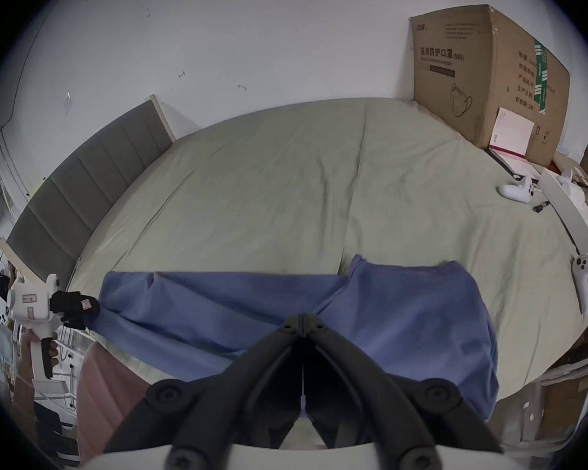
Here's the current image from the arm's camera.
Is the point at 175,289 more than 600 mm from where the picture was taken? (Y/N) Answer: N
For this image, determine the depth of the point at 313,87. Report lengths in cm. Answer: The estimated depth of the point at 313,87 from the camera is 80.4 cm.
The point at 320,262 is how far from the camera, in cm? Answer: From the lens, the point at 320,262 is about 24.7 cm away.
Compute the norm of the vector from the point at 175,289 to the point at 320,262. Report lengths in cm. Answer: From the point at 175,289 to the point at 320,262 it is 21.5 cm.
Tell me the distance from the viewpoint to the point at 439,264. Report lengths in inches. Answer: Measured from the camera, the point at 439,264 is 8.1 in away.
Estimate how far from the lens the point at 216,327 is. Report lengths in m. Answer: Measured from the camera, the point at 216,327 is 0.197 m away.
